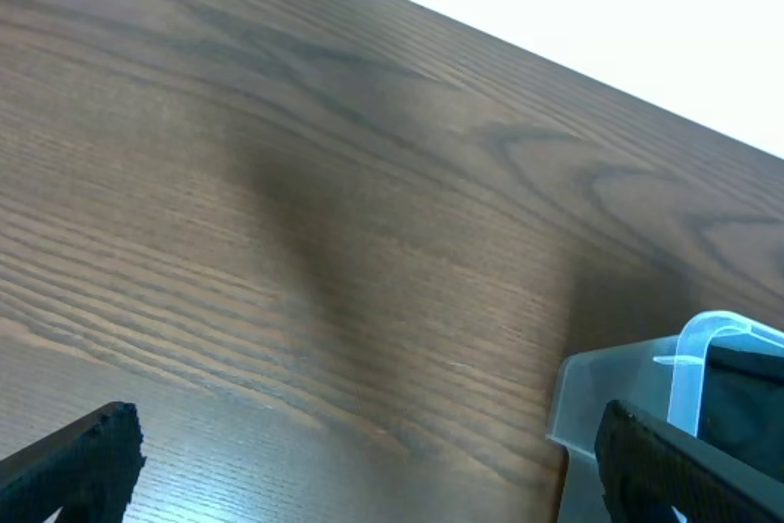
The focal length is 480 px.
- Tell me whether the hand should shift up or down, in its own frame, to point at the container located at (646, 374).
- You'd move down.
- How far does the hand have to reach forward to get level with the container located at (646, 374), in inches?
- Around 5.6 inches forward.
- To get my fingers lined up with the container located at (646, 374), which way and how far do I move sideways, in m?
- Should be 0.161 meters to the right.
